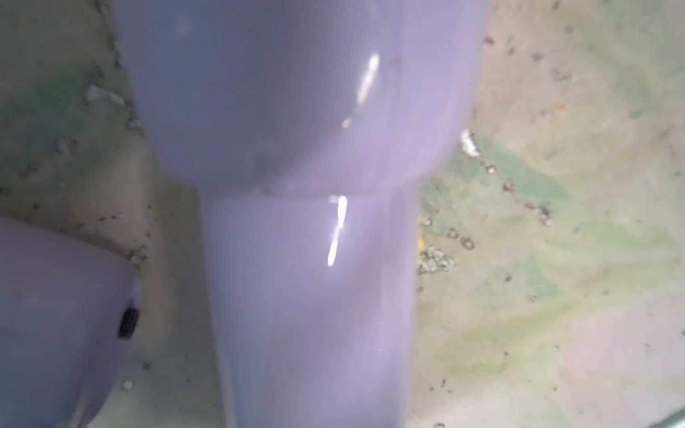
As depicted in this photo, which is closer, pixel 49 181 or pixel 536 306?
pixel 49 181

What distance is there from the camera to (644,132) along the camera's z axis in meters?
0.083

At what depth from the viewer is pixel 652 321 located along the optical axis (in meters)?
0.098

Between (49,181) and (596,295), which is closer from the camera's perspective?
(49,181)

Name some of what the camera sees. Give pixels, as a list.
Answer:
- lilac flashlight (310, 181)

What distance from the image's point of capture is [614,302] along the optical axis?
0.095m

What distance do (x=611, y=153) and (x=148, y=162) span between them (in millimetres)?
101

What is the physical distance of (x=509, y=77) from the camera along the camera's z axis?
3.01 inches

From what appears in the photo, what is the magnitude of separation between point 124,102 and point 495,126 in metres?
0.077

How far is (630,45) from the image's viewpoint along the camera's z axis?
0.077m

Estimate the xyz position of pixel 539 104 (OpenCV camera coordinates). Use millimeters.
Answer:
(41, -21, 79)

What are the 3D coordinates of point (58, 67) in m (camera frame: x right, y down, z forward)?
(-0.055, -0.027, 0.065)

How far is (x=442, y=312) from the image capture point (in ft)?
0.297

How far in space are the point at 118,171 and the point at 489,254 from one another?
8.7cm

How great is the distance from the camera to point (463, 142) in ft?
0.260

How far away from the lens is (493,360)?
97 mm

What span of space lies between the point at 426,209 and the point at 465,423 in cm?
6.5
